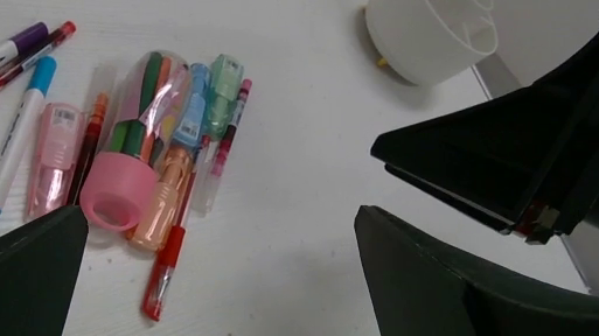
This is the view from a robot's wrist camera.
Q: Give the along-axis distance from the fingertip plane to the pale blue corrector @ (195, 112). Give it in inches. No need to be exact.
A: Something like 7 inches.
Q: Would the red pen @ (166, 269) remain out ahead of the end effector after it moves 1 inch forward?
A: Yes.
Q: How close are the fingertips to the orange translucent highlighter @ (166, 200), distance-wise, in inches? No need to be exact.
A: Approximately 7 inches.
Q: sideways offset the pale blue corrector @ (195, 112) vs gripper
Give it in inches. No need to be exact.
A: Something like 1 inch to the left.
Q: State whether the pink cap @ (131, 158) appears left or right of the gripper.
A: Looks like left.
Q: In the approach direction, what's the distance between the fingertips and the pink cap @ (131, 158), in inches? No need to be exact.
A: 4 inches in the pointing direction.
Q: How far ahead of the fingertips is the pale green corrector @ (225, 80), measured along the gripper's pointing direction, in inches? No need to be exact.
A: Close to 9 inches.
